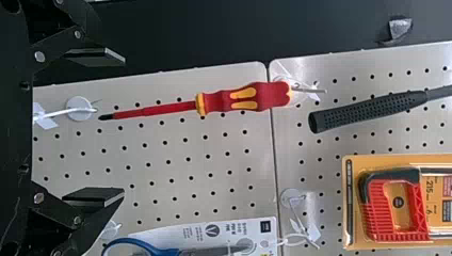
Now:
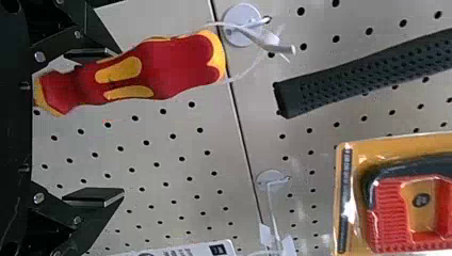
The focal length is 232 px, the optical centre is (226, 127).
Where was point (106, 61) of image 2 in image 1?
[236, 89]
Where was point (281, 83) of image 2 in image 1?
[314, 112]
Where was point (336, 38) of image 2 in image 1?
[336, 100]
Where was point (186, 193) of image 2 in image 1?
[226, 203]
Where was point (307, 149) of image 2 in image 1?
[318, 174]
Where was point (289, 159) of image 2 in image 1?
[305, 181]
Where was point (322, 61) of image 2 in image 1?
hidden
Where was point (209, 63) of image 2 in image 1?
[287, 93]
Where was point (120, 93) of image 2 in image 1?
[240, 105]
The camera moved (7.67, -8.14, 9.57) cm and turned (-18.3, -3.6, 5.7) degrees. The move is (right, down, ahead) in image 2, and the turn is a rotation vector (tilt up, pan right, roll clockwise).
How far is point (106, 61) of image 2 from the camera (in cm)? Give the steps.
In image 1: (236, 89)
Lens distortion: small
Corrected for the turn = (236, 89) rotated by (18.3, 3.6, -5.7) degrees = (244, 4)
Shift in x = 244 - 106 = 138 px
Pixels from centre = 244 - 226 = 18 px
Depth = (focal length * move right - pixels from centre * move ahead) / shift = (232 * 7.67 - 18 * 9.57) / 138 = (1779.44 - 172.26) / 138 = 1607.18 / 138 = 11.6 cm
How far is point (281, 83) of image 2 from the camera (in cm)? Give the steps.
In image 1: (314, 112)
Lens distortion: small
Corrected for the turn = (314, 112) rotated by (18.3, 3.6, -5.7) degrees = (333, 21)
Shift in y = 21 - 83 = -62 px
Pixels from centre = 21 - 127 = -106 px
Depth = (focal length * move down - pixels from centre * move ahead) / shift = (232 * (-8.14) - (-106) * 9.57) / (-62) = (-1888.48 - (-1014.42)) / (-62) = -874.06 / (-62) = 14.1 cm
